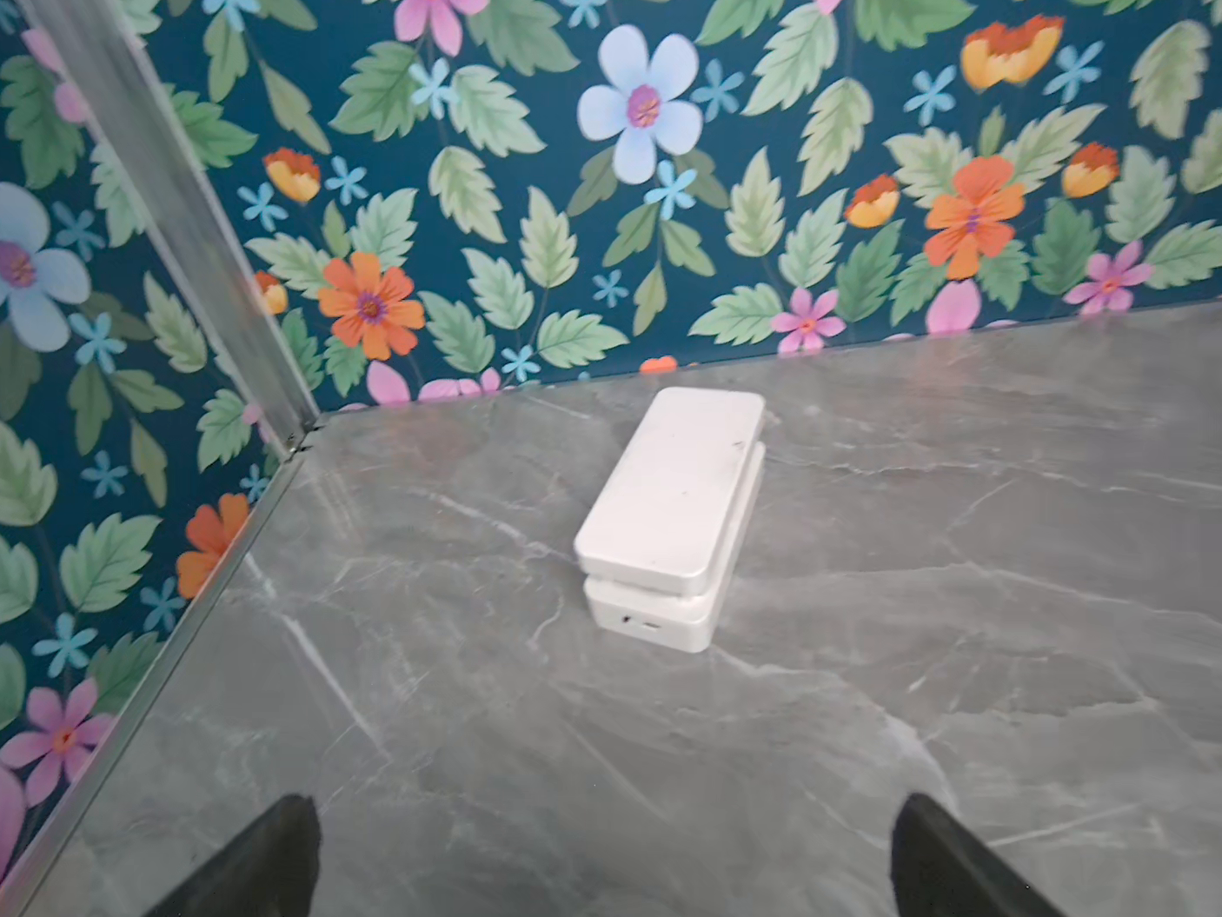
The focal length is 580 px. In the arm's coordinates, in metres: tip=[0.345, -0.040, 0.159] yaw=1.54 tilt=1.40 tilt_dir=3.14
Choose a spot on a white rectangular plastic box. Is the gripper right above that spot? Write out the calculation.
White rectangular plastic box: pixel (665, 500)
Going straight down, the gripper lands: below the image
Gap right in the image ≈ 0.021 m
Gap up in the image ≈ 0.188 m
Image right, in the arm's axes = (cos(yaw), sin(yaw)) = (cos(1.54), sin(1.54)) = (0.031, 1.000)
Image up, in the arm's axes = (-sin(yaw), cos(yaw)) = (-1.000, 0.031)
Move = gap right × image right + gap up × image up = 0.021 × (0.031, 1.000) + 0.188 × (-1.000, 0.031) = (-0.187, 0.027) m
Target = tip + move = (0.345, -0.040) + (-0.187, 0.027) = (0.158, -0.013) m
Length of the move = √((-0.187)² + 0.027²) = 0.189 m
Lined up (within 0.02 m)? 0.189 ≥ 0.02, so no
